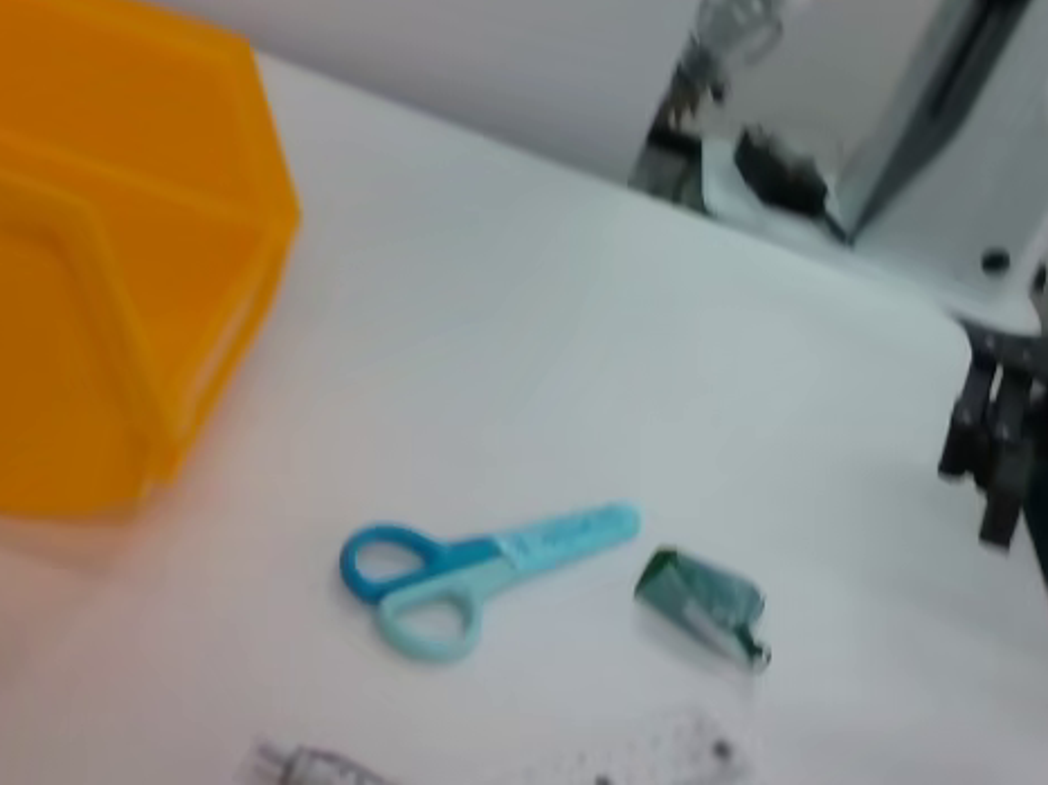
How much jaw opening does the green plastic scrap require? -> ~24 mm.
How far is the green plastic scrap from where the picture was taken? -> ~461 mm.
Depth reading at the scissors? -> ~443 mm.
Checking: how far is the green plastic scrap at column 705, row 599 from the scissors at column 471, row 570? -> ~80 mm.
